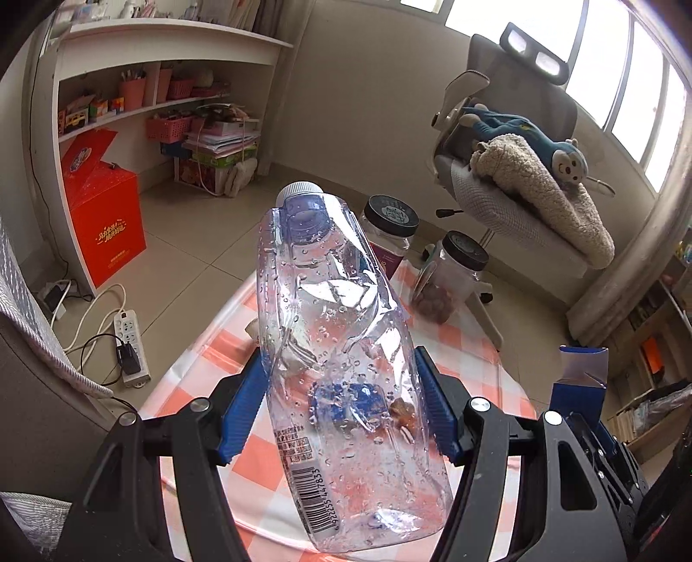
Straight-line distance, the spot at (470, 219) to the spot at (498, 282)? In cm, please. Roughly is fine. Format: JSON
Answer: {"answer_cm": 38}
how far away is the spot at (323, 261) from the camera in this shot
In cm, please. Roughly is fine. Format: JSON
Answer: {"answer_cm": 13}
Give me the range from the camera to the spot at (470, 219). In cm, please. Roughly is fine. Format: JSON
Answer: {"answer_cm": 123}
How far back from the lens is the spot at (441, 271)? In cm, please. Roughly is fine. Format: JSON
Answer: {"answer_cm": 45}
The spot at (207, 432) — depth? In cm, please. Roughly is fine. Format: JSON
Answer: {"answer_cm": 6}
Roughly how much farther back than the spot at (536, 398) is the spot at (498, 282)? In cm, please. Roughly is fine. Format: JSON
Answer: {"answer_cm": 52}
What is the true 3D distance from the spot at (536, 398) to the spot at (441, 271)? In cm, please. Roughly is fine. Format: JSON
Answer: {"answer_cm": 82}
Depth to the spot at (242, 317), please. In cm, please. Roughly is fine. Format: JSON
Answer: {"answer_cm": 39}
